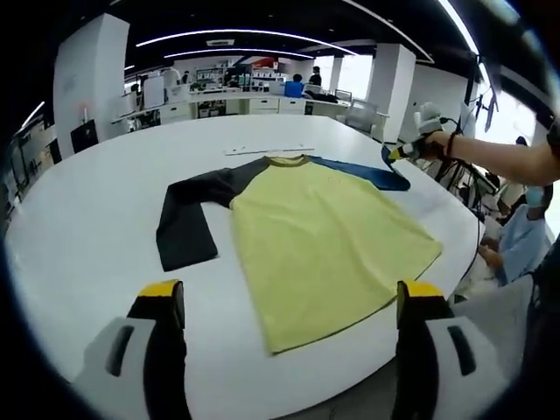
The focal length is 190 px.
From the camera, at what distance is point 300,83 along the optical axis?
2285 millimetres

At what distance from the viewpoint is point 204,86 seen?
13.313 ft

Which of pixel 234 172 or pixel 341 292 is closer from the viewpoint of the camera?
pixel 341 292

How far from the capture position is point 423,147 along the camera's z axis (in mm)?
338

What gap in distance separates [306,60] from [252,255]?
7641 mm

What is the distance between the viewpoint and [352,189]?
1.368ft

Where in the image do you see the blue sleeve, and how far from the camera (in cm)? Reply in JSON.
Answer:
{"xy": [354, 169], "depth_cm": 50.8}

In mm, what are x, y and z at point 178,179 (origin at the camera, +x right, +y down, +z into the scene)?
(-259, -60, 381)

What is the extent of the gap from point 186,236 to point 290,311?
188mm

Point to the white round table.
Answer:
(79,210)

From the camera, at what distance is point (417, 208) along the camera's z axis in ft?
1.285

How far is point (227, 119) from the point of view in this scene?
2.862 feet

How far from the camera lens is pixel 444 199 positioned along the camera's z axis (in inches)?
18.18

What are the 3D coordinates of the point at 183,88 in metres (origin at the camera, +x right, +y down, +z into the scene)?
(-1.261, -1.401, 1.629)

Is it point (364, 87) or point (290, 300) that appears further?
point (364, 87)

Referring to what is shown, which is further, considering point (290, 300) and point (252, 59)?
point (252, 59)

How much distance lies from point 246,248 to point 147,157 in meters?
0.506

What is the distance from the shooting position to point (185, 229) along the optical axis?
0.264 meters

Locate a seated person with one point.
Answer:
[526, 237]

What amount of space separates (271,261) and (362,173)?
382 millimetres

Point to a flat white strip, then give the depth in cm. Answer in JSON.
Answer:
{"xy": [269, 149], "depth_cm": 55.9}
